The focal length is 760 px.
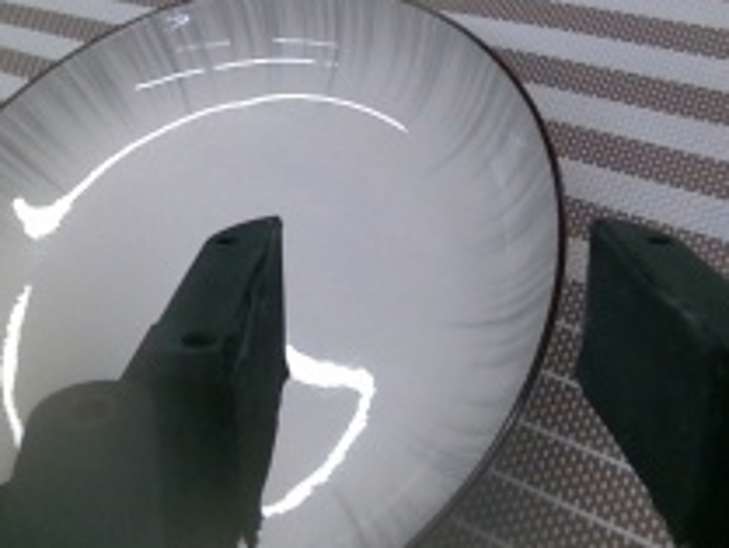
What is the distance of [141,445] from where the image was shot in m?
0.066

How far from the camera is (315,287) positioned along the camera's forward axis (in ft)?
0.646

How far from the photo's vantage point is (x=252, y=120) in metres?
0.228

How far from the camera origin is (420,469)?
15.6 cm

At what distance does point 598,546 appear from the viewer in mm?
156

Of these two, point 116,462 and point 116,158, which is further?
point 116,158

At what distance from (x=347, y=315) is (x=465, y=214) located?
39mm

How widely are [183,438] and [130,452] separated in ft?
0.033

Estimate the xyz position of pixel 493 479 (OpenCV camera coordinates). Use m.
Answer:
(0.028, 0.045, 0.167)

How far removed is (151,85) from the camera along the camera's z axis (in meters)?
0.235

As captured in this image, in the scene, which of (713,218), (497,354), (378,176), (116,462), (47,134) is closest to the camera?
(116,462)

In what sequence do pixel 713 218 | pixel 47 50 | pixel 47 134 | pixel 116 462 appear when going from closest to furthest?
pixel 116 462, pixel 713 218, pixel 47 134, pixel 47 50

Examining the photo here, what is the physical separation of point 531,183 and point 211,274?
0.327ft

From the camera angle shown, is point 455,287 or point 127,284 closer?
point 455,287

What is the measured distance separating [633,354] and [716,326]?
14mm

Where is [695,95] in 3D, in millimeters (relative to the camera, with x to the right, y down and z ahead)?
(90, -48, 202)

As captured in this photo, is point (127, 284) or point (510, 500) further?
point (127, 284)

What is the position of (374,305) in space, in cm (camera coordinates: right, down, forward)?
(0.3, 0.8, 18.9)

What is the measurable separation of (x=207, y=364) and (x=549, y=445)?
113 mm

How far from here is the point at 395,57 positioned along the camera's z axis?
20.8 centimetres

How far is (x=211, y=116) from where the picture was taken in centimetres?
23.3

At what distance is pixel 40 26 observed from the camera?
300 mm
